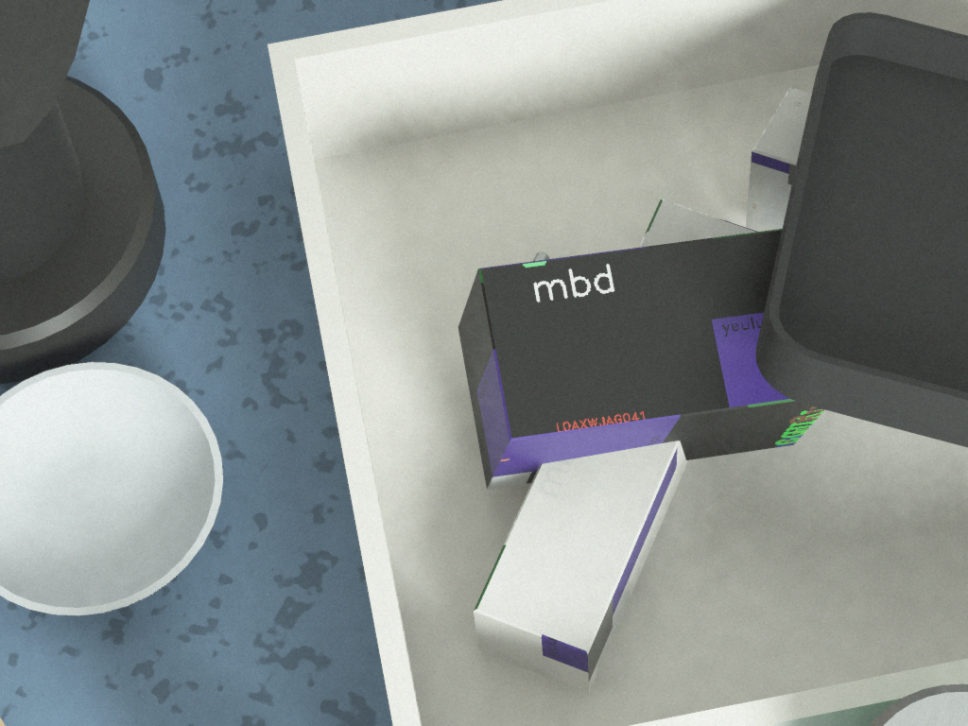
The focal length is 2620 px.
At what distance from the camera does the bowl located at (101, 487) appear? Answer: 985 millimeters
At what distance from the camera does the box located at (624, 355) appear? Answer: 908 millimeters
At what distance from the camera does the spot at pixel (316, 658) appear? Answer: 954 millimeters
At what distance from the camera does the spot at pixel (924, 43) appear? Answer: 989 millimeters
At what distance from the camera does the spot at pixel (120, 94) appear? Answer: 1070 millimeters
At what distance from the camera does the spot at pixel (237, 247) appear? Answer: 1035 millimeters
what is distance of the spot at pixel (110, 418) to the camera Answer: 992 millimeters
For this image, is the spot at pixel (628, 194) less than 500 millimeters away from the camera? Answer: nope
